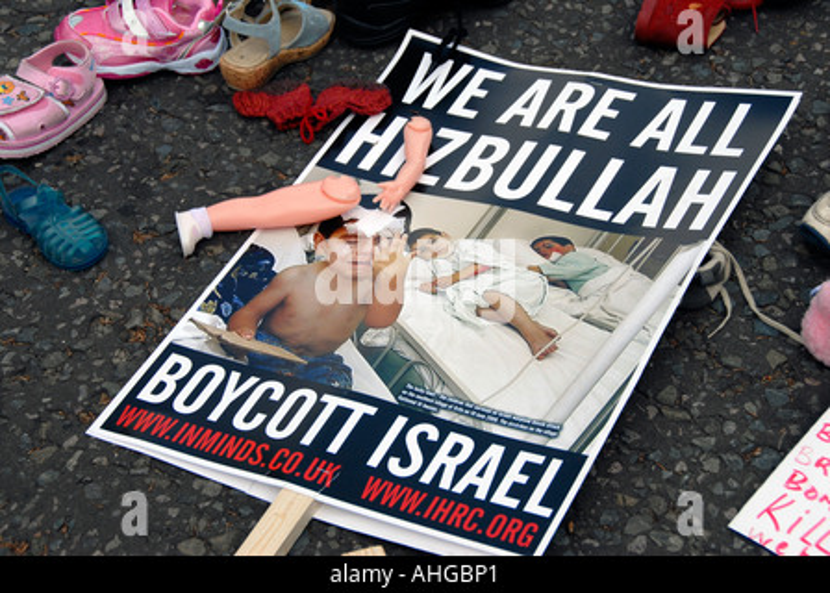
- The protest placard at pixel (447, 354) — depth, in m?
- 1.191 metres.
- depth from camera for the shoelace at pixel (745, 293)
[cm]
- 122.5 centimetres.
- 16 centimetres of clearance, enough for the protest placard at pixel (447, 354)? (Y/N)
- N.
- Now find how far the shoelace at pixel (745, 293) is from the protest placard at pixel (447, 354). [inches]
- 10.3 inches.
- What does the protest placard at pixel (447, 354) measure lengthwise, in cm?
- 57.6 centimetres.
